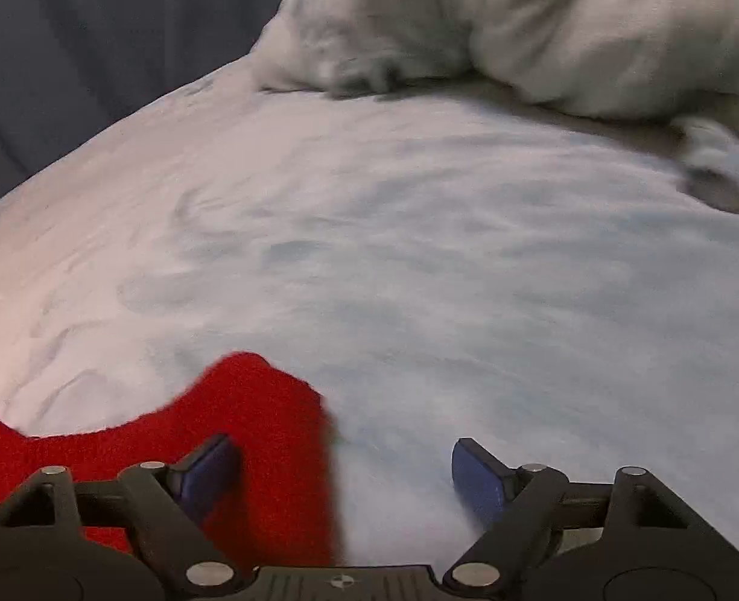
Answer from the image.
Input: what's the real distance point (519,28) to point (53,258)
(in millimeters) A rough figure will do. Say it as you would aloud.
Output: five hundred eighty-two millimetres
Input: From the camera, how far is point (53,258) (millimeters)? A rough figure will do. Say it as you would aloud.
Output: four hundred seventy-seven millimetres
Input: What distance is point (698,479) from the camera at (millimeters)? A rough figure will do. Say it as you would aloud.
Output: one hundred thirty-one millimetres
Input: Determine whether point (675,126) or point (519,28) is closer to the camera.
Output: point (675,126)
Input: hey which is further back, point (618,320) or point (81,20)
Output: point (81,20)
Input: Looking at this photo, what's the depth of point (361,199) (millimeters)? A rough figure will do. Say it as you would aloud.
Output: three hundred thirty millimetres
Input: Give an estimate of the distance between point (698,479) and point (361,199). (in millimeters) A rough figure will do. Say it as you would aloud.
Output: two hundred eighty-one millimetres
